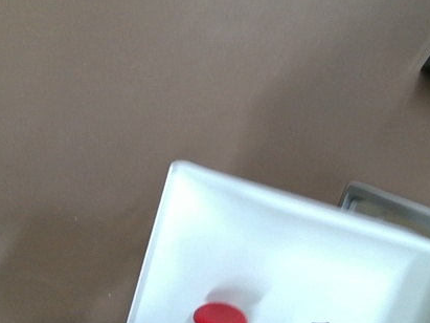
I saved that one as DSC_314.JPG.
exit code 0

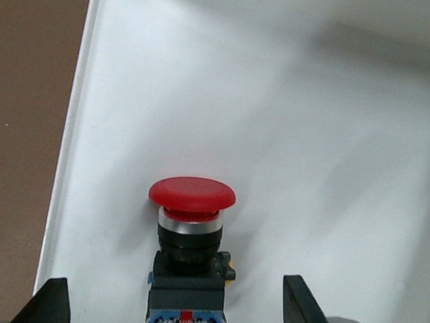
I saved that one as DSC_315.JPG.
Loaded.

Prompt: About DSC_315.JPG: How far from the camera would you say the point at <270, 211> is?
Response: Roughly 19 centimeters.

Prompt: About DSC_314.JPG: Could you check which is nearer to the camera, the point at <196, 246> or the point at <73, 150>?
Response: Looks like the point at <196, 246>.

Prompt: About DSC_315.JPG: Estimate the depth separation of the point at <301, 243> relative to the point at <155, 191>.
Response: by 4 centimeters

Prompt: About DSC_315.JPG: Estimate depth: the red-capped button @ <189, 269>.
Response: Estimated at 16 centimeters.

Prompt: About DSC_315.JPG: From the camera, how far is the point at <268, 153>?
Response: The depth is 18 centimeters.

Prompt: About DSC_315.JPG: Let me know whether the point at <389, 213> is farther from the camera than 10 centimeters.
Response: yes

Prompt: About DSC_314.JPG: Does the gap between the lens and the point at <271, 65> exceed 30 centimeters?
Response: yes

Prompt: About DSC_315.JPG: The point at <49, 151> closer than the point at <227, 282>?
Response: no

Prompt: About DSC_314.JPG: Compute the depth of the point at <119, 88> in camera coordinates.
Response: Around 43 centimeters.

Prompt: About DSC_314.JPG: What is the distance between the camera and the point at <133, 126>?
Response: Its depth is about 43 centimeters.

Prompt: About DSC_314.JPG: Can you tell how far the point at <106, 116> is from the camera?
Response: I'd estimate 43 centimeters.

